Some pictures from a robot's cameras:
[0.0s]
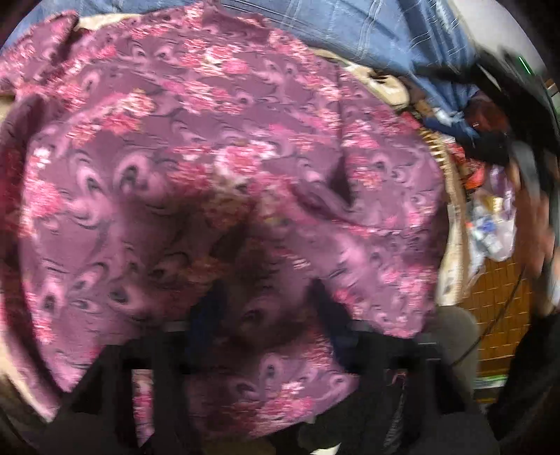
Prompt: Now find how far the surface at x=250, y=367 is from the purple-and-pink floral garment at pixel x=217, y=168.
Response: Around 12.1 cm.

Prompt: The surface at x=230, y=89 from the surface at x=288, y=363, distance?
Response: Around 23.1 cm.

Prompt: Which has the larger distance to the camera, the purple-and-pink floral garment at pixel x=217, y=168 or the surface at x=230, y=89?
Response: The surface at x=230, y=89.

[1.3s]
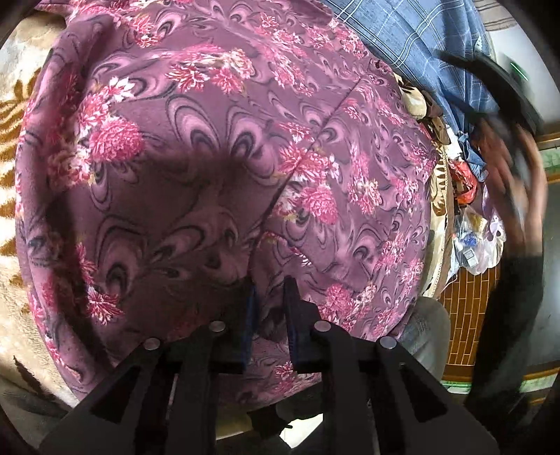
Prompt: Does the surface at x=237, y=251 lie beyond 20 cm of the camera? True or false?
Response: False.

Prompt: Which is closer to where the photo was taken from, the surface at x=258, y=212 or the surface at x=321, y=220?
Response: The surface at x=258, y=212.

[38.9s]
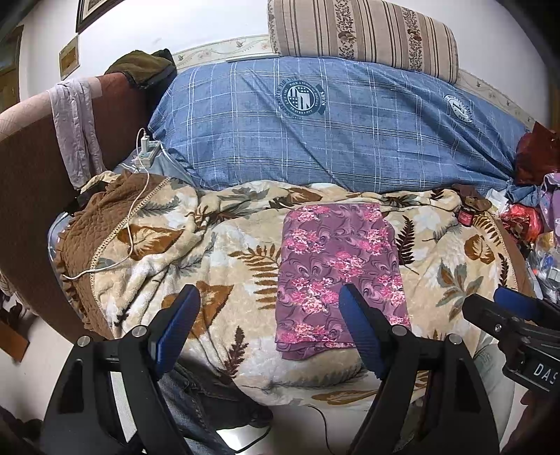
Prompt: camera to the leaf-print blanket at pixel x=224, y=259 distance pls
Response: Around 42.3 cm.

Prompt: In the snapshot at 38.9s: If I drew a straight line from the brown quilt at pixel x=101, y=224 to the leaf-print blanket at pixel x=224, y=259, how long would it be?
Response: Around 30.6 cm.

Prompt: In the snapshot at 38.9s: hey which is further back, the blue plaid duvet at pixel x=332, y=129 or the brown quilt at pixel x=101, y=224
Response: The blue plaid duvet.

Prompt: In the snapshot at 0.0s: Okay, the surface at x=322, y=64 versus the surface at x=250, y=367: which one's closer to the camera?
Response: The surface at x=250, y=367.

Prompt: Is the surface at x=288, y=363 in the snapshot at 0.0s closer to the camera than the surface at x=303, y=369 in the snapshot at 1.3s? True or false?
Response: False.

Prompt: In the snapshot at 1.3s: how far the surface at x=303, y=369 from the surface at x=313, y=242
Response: Around 8.3 cm.

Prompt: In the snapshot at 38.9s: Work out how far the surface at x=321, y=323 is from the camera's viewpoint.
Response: Around 29.0 cm.

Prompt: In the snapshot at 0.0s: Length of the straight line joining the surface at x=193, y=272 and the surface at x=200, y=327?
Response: Around 3.2 cm.

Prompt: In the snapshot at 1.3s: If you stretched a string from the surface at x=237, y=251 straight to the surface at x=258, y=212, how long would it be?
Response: Around 2.4 cm.

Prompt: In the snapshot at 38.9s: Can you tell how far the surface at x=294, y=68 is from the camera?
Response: Around 53.3 cm.

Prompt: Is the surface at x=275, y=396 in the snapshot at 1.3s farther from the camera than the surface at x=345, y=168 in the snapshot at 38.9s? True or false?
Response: False.

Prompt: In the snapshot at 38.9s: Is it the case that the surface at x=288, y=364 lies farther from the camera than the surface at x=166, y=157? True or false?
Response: False.

